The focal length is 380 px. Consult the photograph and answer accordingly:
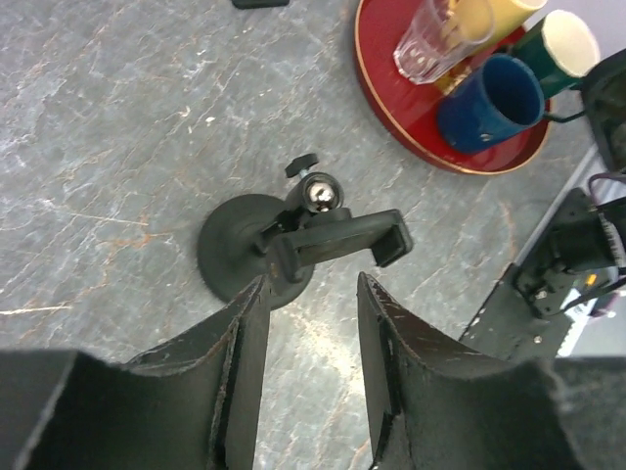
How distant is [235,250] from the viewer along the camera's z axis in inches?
13.65

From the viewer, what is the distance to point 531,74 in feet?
1.39

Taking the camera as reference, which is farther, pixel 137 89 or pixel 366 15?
pixel 366 15

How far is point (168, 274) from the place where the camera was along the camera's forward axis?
337mm

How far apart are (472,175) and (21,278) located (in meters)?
0.48

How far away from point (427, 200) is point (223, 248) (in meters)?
0.24

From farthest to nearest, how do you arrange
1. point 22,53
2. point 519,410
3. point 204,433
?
point 22,53
point 204,433
point 519,410

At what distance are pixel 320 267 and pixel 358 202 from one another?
86mm

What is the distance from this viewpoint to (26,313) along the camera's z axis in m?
0.30

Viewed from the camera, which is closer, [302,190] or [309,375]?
[302,190]

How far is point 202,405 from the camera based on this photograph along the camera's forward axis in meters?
0.06

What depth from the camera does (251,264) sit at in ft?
1.15

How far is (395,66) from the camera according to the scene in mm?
477

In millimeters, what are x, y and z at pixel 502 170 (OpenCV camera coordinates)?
(228, -82, 475)

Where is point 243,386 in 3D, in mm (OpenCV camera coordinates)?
(-18, 36, 93)

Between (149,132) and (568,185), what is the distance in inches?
21.55

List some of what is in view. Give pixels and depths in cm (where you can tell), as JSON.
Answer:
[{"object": "glass", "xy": [430, 44]}, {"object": "blue mug", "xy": [489, 103], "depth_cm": 39.5}]

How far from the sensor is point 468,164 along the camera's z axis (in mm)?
475
